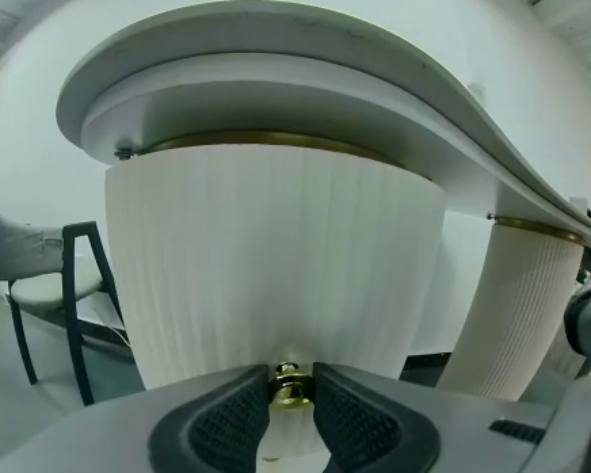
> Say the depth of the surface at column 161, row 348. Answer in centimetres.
The camera is 9.9 centimetres from the surface at column 161, row 348.
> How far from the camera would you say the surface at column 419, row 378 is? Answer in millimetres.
Somewhere near 708 millimetres.
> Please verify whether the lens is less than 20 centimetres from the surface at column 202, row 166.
yes
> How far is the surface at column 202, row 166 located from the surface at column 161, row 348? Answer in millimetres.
I'd say 108 millimetres.
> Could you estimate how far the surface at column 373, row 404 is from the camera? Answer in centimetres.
That's 5.4 centimetres.
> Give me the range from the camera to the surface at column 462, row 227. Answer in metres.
Close to 0.723 metres.
